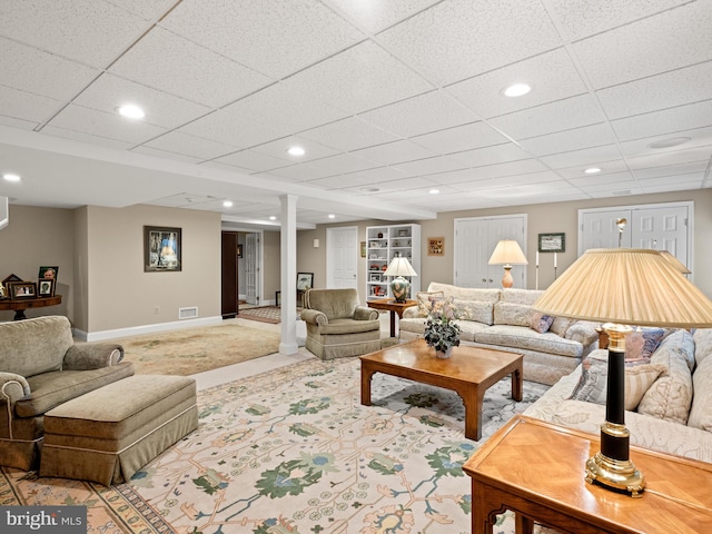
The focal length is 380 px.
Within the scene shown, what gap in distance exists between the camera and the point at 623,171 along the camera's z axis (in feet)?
13.7

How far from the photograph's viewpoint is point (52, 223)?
6426 mm

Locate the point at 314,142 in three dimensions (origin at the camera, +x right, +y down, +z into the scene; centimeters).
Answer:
(-35, -105, 320)

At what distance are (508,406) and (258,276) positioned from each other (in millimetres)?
8258

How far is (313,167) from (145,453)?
2.91m

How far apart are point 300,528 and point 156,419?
124 cm

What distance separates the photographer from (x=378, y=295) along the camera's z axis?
886cm

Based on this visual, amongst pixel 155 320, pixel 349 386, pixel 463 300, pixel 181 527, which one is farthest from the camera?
pixel 155 320

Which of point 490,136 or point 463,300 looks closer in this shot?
point 490,136

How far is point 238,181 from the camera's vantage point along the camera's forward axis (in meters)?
4.30

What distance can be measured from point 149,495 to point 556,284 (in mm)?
2318

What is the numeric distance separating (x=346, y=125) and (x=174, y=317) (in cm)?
576

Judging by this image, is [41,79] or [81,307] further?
[81,307]

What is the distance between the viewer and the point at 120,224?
20.9 ft

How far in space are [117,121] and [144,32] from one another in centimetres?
128

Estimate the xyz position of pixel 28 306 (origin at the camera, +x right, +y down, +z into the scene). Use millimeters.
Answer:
(-4854, 585, 5582)

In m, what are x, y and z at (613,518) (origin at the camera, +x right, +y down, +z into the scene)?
(0.75, 0.74, 1.10)

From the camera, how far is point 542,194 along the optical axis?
5578 mm

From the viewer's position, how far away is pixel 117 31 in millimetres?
1630

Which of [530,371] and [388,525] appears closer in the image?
[388,525]

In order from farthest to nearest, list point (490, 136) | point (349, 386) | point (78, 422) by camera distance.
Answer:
point (349, 386) > point (490, 136) > point (78, 422)

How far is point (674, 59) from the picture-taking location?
184 centimetres

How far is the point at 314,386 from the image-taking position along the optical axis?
3822 millimetres
